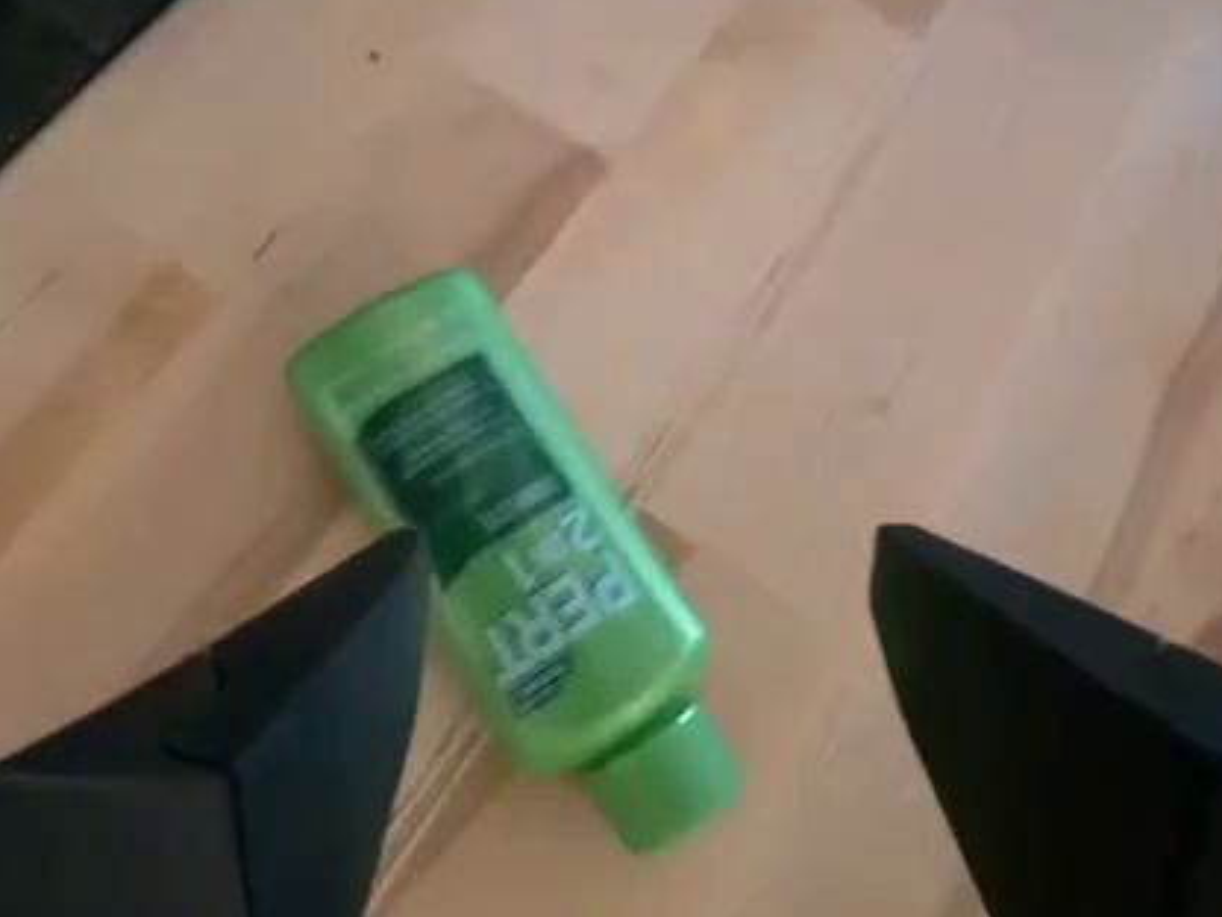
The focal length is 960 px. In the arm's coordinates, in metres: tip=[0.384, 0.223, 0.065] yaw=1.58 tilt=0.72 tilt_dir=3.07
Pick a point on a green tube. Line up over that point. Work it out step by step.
Green tube: pixel (462, 457)
Spot straight below the gripper: (625, 614)
Offset right in the image ≈ -0.026 m
Offset up in the image ≈ 0.024 m
Image right, in the arm's axes = (cos(yaw), sin(yaw)) = (cos(1.58), sin(1.58)) = (-0.009, 1.000)
Image up, in the arm's axes = (-sin(yaw), cos(yaw)) = (-1.000, -0.009)
Move = offset right × image right + offset up × image up = -0.026 × (-0.009, 1.000) + 0.024 × (-1.000, -0.009) = (-0.024, -0.026) m
Target = tip + move = (0.384, 0.223) + (-0.024, -0.026) = (0.360, 0.197) m
Length of the move = √((-0.024)² + (-0.026)²) = 0.035 m
Lined up before the move (within 0.02 m)? 0.035 ≥ 0.02, so no
